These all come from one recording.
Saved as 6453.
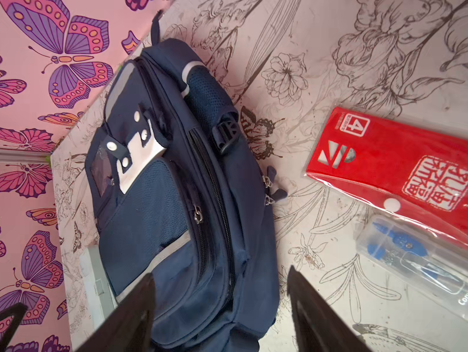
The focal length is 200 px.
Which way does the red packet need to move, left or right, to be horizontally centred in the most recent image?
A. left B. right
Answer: A
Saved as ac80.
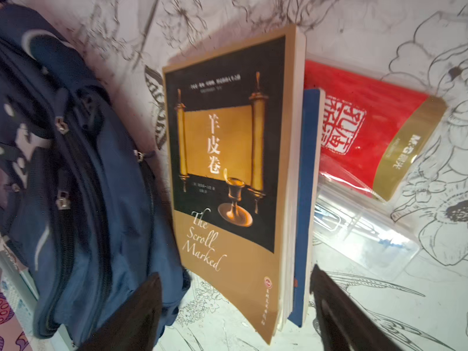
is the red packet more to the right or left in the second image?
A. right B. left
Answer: A
